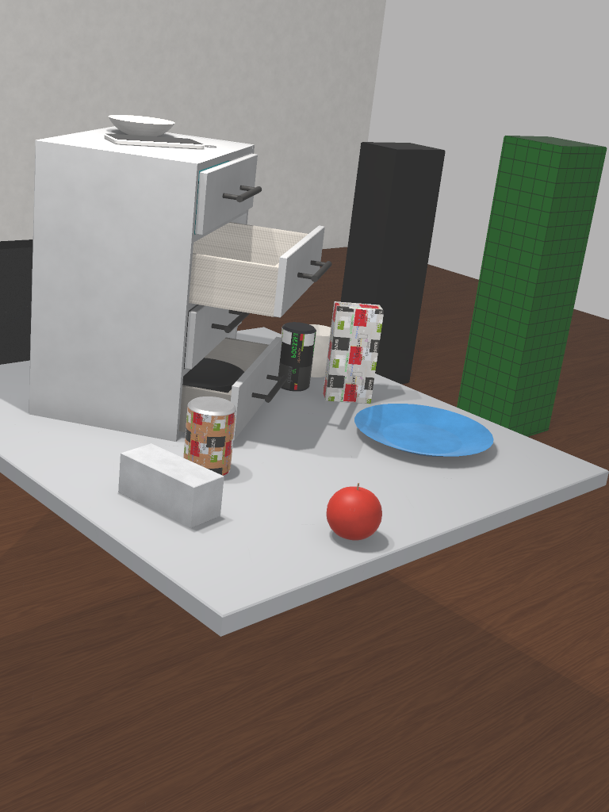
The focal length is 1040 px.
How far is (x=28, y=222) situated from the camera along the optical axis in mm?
5401

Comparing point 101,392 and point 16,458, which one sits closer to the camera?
point 16,458

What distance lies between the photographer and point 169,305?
1639 millimetres

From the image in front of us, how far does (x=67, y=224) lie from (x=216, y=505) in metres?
0.519

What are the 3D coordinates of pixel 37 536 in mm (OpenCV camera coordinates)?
(-738, 361, 2884)

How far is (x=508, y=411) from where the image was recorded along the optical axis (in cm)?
393.3

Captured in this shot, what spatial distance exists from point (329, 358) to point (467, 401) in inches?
85.85

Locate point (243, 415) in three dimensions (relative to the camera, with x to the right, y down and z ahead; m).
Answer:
(-0.102, 0.015, 1.749)

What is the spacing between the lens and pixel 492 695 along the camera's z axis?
2419 millimetres

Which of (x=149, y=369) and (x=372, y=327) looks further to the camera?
(x=372, y=327)

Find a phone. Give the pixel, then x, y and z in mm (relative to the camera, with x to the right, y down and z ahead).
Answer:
(153,141), at (-245, -428, 1688)

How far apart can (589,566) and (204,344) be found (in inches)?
70.28

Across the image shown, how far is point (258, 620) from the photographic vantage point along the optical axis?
4.198 ft

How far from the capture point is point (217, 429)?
155.9 cm

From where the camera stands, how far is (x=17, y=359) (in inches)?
124.39

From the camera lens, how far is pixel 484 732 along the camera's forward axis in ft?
7.502

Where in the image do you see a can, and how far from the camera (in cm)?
(296, 355), 198.5 cm

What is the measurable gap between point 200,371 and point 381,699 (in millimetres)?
907
